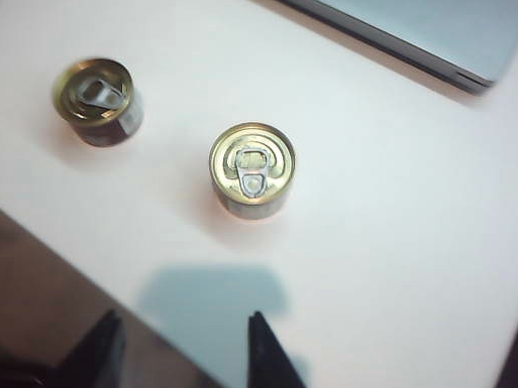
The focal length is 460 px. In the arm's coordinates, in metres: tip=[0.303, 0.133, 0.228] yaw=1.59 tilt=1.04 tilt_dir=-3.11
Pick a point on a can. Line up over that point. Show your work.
Can: at (251, 157)
Spot straight below the gripper: (222, 370)
Gap right in the image ≈ 0.017 m
Gap up in the image ≈ 0.121 m
Image right, in the arm's axes = (cos(yaw), sin(yaw)) = (cos(1.59), sin(1.59)) = (-0.019, 1.000)
Image up, in the arm's axes = (-sin(yaw), cos(yaw)) = (-1.000, -0.019)
Move = gap right × image right + gap up × image up = 0.017 × (-0.019, 1.000) + 0.121 × (-1.000, -0.019) = (-0.121, 0.015) m
Target = tip + move = (0.303, 0.133) + (-0.121, 0.015) = (0.182, 0.148) m
Length of the move = √((-0.121)² + 0.015²) = 0.122 m
Lined up before moving (within 0.02 m)? 0.122 ≥ 0.02, so no
